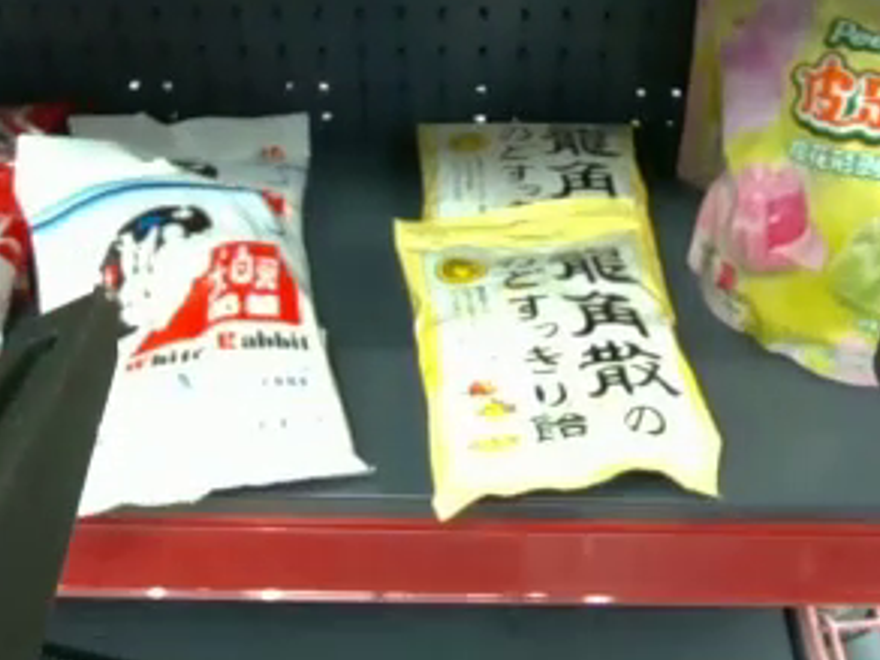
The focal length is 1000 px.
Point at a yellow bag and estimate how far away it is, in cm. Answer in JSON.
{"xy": [562, 387], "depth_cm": 39.0}
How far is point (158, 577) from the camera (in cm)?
36.9
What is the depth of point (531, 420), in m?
0.377
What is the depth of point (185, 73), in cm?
51.7
